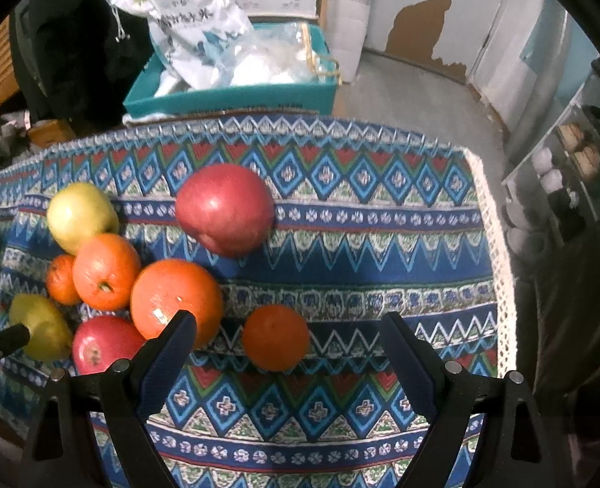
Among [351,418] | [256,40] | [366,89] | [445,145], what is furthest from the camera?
[366,89]

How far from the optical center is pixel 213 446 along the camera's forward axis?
0.447 feet

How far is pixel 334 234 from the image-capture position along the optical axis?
22.0 centimetres

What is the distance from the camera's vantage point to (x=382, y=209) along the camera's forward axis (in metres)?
0.228

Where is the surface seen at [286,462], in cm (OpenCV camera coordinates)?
(-0.8, 16.5, 13.7)

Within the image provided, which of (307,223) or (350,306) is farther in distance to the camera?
(307,223)

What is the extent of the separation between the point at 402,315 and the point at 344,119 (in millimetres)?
205

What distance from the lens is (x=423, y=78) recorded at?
1047 millimetres

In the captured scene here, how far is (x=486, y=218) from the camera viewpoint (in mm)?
210

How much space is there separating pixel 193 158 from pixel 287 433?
10.25 inches

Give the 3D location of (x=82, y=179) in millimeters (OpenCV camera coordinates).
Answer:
(-261, -80, 211)

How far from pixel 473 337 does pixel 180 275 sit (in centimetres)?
24.0

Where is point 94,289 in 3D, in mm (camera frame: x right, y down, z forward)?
(-152, 33, 138)

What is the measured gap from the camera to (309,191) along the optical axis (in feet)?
0.757

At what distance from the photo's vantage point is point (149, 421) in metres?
0.138

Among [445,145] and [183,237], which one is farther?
[445,145]

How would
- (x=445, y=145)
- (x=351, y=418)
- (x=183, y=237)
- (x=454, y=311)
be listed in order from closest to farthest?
(x=351, y=418) → (x=454, y=311) → (x=183, y=237) → (x=445, y=145)

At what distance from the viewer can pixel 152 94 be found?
35.9cm

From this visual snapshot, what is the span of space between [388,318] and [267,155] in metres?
0.189

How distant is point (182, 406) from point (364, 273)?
0.611 feet

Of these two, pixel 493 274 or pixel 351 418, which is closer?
pixel 351 418

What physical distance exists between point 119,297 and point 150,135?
7.12 inches

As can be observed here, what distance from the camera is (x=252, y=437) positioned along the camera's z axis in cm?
14.6
